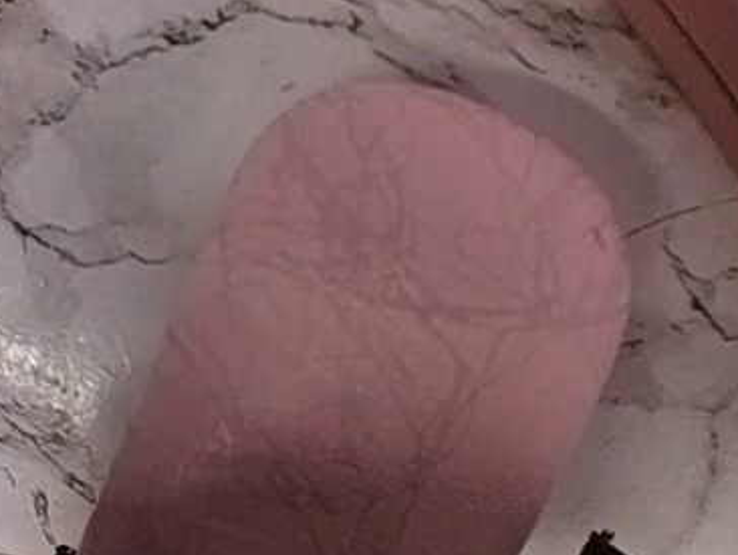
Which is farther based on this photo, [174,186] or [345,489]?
[174,186]

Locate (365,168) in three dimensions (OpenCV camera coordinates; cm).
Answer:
(0.0, -1.4, 9.1)

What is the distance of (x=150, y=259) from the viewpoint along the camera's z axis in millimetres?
120

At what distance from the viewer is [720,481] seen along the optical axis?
5.30 inches

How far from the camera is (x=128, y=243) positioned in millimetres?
120

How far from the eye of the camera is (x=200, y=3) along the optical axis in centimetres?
11.5

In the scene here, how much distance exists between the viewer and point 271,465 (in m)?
0.090

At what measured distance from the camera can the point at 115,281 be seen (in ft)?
0.395

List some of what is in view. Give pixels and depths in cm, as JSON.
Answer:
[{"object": "pink oblong case", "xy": [357, 416], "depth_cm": 9.1}]

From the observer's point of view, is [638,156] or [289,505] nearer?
[289,505]

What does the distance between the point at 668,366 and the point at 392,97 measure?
0.079m

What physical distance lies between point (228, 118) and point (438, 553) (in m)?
0.079

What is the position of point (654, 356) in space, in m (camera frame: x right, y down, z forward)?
(0.056, 0.016, 0.130)

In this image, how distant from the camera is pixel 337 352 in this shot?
0.090 m

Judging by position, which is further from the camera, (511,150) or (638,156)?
(638,156)

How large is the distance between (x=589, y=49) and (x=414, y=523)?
88 millimetres

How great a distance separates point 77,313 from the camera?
0.396 feet

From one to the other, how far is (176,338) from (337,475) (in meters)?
0.029
